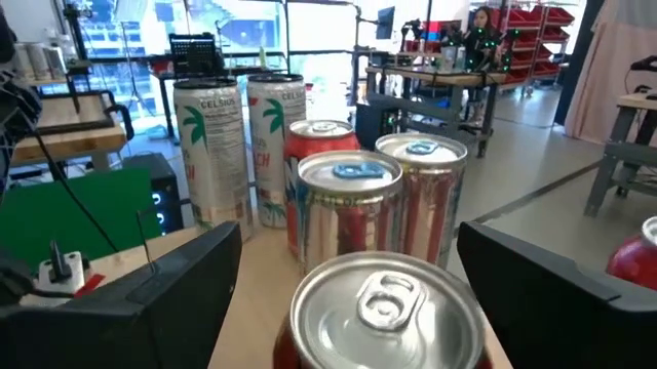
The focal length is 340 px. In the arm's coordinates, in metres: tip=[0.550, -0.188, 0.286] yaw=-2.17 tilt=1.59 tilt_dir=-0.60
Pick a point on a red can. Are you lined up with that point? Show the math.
Red can: at (318, 136)
Where the gripper would land if it went straight down: (358, 263)
Error right in the picture ≈ -0.018 m
Error up in the picture ≈ 0.159 m
Picture right, in the arm's axes = (cos(yaw), sin(yaw)) = (cos(-2.17), sin(-2.17)) = (-0.564, -0.826)
Picture up, in the arm's axes = (-sin(yaw), cos(yaw)) = (0.826, -0.564)
Move = error right · picture right + error up · picture up = -0.018 · (-0.564, -0.826) + 0.159 · (0.826, -0.564) = (0.141, -0.075) m
New position = tip + move = (0.550, -0.188) + (0.141, -0.075) = (0.691, -0.263) m
Length of the move = √(0.141² + (-0.075)²) = 0.160 m
Lined up (within 0.02 m)? 0.160 ≥ 0.02, so no
